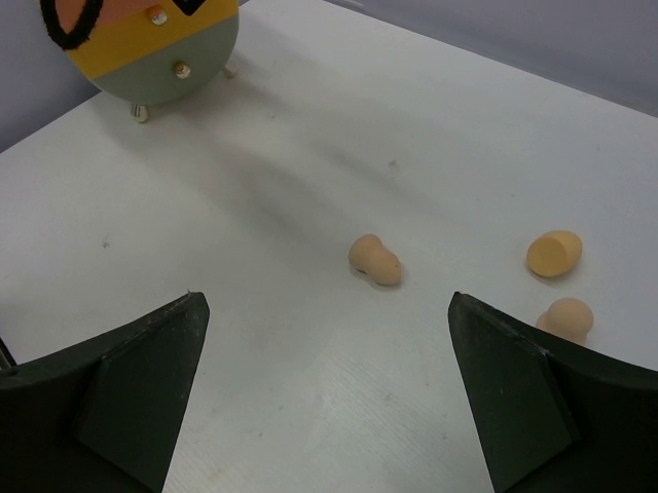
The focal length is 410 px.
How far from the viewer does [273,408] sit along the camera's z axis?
0.350 metres

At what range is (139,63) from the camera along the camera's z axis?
20.46 inches

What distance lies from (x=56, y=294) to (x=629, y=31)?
74.7 centimetres

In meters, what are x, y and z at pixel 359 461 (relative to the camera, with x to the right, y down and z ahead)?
(0.027, 0.173, 0.320)

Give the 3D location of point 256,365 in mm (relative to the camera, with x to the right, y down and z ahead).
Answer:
(-64, 111, 373)

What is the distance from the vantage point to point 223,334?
393 millimetres

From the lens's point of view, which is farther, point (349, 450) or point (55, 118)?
point (55, 118)

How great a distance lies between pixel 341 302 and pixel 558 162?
1.000 ft

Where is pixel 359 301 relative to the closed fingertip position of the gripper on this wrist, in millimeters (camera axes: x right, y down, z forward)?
(33, 35, 249)

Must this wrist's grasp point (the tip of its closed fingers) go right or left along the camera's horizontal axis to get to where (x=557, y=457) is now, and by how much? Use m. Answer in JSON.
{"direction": "right", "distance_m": 0.044}

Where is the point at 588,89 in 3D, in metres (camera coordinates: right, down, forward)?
(0.372, -0.220, 0.566)

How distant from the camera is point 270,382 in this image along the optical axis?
0.363 metres

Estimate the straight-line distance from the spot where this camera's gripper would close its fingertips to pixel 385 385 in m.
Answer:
0.231

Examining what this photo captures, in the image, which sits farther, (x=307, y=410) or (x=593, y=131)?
(x=593, y=131)

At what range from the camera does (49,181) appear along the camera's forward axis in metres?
0.545

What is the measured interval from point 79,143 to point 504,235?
0.584 meters

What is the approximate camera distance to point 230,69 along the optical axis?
629 millimetres

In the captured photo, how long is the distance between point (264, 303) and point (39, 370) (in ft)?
1.089

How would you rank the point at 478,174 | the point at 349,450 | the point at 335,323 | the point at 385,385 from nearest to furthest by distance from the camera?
the point at 349,450 < the point at 385,385 < the point at 335,323 < the point at 478,174

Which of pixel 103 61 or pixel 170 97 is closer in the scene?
pixel 103 61

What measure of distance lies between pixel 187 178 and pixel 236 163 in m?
0.065

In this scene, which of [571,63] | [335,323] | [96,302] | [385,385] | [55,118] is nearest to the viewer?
[385,385]

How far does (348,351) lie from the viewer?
37.1 centimetres

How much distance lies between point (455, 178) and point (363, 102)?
0.601 feet

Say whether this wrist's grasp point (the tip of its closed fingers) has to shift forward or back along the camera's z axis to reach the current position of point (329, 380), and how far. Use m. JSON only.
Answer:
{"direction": "forward", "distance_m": 0.209}

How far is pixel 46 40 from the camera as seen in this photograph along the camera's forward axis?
60.5 centimetres

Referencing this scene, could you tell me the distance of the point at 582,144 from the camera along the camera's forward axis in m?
0.478
